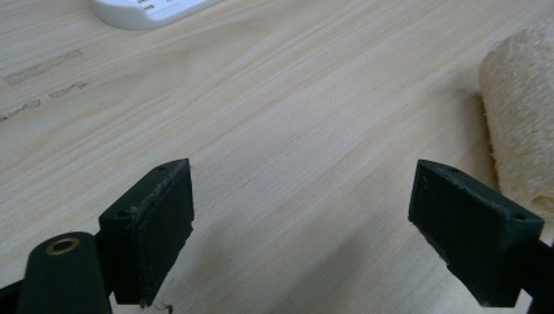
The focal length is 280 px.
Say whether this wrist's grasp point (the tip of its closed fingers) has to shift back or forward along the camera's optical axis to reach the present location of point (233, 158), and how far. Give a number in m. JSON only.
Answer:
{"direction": "forward", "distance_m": 0.022}

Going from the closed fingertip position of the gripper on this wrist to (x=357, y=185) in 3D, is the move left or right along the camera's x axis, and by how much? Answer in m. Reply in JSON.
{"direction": "right", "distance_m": 0.028}

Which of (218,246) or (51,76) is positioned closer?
(218,246)

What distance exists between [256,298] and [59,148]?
4.50 inches

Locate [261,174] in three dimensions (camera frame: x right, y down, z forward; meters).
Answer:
(-0.007, 0.008, 0.132)

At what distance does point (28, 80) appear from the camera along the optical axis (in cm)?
15.2

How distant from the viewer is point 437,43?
0.608 feet

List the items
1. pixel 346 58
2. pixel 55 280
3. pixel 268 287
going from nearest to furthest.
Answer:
pixel 55 280, pixel 268 287, pixel 346 58

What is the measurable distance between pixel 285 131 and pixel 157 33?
10.6 centimetres

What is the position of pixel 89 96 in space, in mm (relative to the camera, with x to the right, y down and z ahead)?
(-99, -32, 149)

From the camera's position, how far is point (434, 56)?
17.9 cm

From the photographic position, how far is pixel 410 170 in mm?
137

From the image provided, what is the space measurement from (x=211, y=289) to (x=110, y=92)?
0.377ft

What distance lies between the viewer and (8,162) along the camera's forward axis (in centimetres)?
12.8

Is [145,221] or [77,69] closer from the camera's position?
[145,221]

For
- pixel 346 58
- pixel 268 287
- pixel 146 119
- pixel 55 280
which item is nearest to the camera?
pixel 55 280

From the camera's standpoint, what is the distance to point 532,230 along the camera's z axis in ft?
0.20

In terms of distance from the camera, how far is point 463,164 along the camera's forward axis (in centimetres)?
14.1

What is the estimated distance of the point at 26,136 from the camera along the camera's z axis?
0.443 ft

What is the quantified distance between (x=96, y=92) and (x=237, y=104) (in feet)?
0.25

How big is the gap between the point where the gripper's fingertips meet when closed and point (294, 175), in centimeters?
1.9

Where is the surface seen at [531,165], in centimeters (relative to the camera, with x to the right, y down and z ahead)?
(9.6, 0.3, 10.6)

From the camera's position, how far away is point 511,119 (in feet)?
0.39

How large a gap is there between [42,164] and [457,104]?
0.21m

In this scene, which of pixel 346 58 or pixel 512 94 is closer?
pixel 512 94

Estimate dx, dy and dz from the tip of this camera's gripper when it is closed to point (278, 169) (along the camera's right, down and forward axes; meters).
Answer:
(-0.009, -0.002, 0.020)
